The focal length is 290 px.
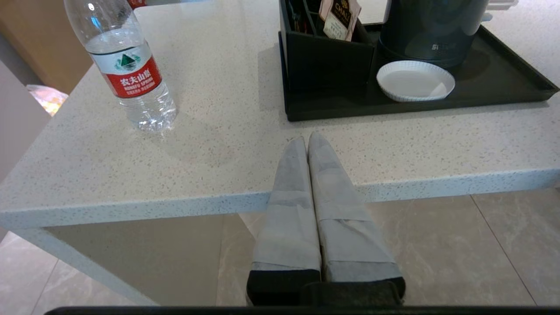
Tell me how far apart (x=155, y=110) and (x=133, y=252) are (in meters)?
0.339

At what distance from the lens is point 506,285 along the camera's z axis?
1.017m

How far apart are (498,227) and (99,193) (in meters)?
1.408

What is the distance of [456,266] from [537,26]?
881 millimetres

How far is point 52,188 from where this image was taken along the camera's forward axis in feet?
1.097

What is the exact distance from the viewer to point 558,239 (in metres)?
1.106

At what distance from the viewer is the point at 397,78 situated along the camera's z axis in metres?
0.421

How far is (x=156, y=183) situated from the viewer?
1.070ft

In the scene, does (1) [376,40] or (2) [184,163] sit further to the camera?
(1) [376,40]

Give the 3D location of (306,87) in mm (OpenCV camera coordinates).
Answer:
(36, -104, 411)

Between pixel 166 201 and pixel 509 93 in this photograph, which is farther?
pixel 509 93

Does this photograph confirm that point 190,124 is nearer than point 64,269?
Yes

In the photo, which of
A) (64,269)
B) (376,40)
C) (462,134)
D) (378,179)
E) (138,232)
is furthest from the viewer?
(64,269)

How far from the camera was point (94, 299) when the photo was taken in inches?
43.87

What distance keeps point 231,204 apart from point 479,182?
28.0 centimetres

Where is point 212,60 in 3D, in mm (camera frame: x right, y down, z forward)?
(-122, -175, 501)

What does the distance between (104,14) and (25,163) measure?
9.47 inches

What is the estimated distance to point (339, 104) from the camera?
393 millimetres

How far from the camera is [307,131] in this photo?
36.2 cm

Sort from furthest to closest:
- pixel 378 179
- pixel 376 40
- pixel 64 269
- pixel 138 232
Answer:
pixel 64 269 → pixel 138 232 → pixel 376 40 → pixel 378 179

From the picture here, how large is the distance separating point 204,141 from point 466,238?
120.3cm

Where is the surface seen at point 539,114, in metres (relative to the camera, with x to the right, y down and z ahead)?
(0.333, -0.057, 0.362)

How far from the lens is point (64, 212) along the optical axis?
322 millimetres
